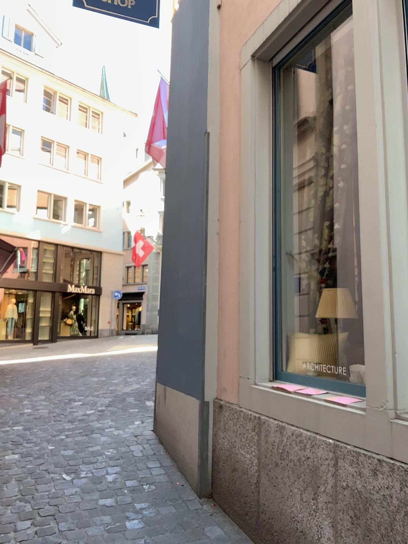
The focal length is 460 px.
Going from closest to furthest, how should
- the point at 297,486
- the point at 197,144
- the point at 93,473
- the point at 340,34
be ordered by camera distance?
the point at 297,486 → the point at 340,34 → the point at 93,473 → the point at 197,144

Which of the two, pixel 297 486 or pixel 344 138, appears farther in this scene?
pixel 344 138

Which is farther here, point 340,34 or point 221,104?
point 221,104

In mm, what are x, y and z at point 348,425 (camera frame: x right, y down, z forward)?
(585, 629, 1870)

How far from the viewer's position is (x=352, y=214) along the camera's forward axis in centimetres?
262

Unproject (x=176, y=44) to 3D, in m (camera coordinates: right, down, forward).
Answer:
(-0.25, -2.01, 4.09)

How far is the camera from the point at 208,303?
3.09 meters

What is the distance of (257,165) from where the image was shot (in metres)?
2.86

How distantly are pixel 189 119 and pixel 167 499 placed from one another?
277 cm

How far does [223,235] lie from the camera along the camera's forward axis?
3.05 m

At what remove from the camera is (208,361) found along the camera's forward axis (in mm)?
3049

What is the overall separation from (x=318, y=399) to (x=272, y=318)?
68cm

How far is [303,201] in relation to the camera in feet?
9.77

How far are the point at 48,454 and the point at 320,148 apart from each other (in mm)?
2963

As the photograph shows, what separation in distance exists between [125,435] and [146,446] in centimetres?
30

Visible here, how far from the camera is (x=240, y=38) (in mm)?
3072

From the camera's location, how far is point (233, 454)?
8.88 feet

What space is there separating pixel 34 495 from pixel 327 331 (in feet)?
6.78

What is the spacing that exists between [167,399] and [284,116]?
2243 mm

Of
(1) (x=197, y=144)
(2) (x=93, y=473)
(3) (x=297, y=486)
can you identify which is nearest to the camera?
(3) (x=297, y=486)

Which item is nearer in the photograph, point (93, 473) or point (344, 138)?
point (344, 138)

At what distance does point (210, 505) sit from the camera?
281cm

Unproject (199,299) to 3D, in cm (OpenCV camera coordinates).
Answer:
(-4, 21, 324)
